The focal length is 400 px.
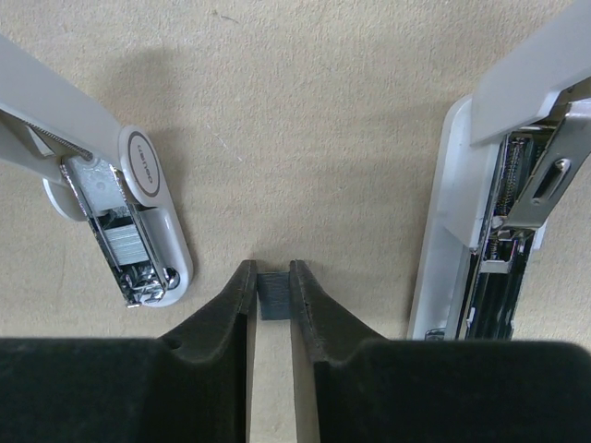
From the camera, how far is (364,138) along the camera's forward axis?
0.136m

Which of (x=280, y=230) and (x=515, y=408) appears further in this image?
(x=280, y=230)

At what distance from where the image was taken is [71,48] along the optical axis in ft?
0.410

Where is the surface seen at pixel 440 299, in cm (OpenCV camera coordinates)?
(5.2, 2.8, 14.5)

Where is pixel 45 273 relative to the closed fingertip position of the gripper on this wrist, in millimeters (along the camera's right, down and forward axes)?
(-90, 3, 3)

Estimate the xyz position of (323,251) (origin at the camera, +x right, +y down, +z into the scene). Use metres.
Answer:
(0.010, 0.011, 0.150)

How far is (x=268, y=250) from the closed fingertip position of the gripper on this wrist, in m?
0.007

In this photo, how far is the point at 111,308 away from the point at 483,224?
13.9 cm

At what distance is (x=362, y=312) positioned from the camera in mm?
159

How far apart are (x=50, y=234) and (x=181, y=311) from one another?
57mm

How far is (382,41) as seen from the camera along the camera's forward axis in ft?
0.415

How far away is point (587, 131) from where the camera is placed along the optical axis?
0.299ft

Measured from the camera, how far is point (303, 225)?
0.147 metres

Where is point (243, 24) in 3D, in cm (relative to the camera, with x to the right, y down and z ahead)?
(-1.6, -6.1, 12.4)

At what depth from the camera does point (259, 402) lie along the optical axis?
6.87 inches

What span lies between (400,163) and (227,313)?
0.265ft

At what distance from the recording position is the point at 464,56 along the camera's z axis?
128 mm

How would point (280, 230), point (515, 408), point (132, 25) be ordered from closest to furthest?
point (515, 408), point (132, 25), point (280, 230)

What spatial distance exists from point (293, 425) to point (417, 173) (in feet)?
0.404

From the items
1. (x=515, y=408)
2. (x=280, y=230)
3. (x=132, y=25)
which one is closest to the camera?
(x=515, y=408)

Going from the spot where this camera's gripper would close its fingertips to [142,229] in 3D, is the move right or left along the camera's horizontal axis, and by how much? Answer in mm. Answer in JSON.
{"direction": "left", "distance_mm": 42}

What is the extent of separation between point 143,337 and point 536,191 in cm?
14.8

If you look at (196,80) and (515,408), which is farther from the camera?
(196,80)

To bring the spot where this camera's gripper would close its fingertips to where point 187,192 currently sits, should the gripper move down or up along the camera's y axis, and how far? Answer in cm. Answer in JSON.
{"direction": "up", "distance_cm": 2.8}

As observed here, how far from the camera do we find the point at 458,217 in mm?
126

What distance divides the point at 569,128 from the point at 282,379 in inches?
5.36

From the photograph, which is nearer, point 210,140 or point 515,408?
point 515,408
